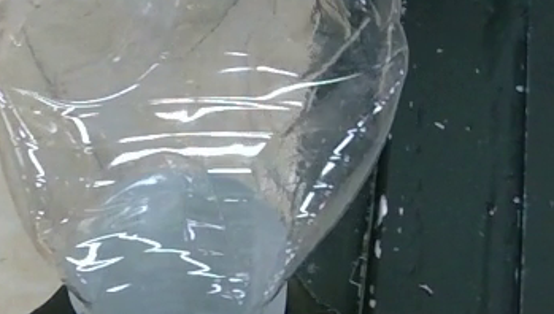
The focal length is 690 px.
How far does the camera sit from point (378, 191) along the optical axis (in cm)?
32.0

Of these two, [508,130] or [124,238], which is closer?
[124,238]

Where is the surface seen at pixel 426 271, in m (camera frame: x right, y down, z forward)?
(0.063, 0.050, 0.306)

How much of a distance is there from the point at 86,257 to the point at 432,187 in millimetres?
253

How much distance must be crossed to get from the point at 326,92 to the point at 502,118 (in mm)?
257

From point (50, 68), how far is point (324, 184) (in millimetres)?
41

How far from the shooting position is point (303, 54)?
97 millimetres

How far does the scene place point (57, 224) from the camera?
8.7cm

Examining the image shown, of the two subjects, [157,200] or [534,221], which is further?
[534,221]

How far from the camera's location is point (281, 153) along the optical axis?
0.10 m

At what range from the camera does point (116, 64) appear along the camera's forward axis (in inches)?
3.59

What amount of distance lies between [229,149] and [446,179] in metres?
0.24

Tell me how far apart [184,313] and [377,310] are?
224 millimetres

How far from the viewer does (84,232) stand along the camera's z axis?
0.09m

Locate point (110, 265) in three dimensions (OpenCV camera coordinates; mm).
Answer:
(-21, 14, 85)

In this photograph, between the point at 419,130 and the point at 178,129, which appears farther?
the point at 419,130

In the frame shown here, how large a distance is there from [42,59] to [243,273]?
3.9 cm

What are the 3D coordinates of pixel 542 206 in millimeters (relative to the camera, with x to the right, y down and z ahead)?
(115, 22, 320)

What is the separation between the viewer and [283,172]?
0.10 m

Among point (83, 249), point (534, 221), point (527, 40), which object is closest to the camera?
point (83, 249)

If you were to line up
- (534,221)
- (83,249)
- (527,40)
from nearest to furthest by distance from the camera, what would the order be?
(83,249) → (534,221) → (527,40)

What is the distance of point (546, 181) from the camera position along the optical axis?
0.32 metres

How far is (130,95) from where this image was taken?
0.299 ft
